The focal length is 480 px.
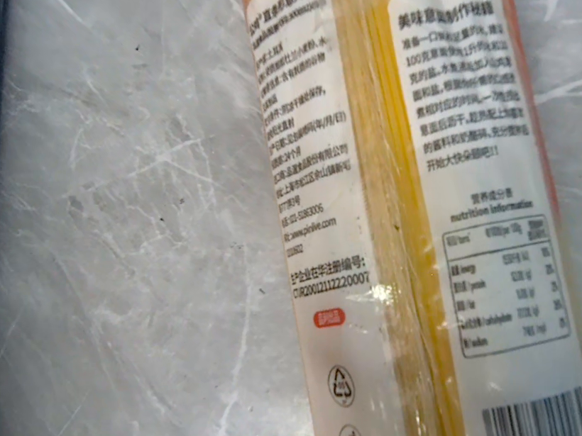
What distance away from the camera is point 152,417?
18.3 centimetres

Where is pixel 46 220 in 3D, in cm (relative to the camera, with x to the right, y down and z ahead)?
(-9.3, 0.2, 21.0)

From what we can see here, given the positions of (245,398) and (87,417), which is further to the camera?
(87,417)

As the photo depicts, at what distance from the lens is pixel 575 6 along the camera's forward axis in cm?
13.8

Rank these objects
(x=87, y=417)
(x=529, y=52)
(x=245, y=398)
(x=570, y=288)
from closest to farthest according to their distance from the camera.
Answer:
(x=570, y=288) < (x=529, y=52) < (x=245, y=398) < (x=87, y=417)

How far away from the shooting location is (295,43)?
0.14 meters

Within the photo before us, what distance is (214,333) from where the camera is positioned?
0.18m

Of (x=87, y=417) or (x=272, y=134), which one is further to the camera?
(x=87, y=417)

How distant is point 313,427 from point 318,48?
10.5 centimetres

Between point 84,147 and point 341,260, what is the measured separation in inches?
4.91

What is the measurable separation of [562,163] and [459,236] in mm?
50

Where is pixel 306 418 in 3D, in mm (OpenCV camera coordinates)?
(6, 63, 161)

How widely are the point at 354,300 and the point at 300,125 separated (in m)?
0.05

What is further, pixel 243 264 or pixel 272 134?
pixel 243 264

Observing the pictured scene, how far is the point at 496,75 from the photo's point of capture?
0.393ft

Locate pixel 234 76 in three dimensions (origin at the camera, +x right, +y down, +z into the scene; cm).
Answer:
(-1.9, -4.8, 18.4)

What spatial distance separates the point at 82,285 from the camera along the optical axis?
200 millimetres

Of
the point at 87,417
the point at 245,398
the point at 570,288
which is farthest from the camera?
the point at 87,417

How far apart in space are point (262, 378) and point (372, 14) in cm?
11.5

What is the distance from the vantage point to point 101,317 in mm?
196

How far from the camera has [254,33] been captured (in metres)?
0.16

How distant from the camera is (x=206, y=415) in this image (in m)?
0.17

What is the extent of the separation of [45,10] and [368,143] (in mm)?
162
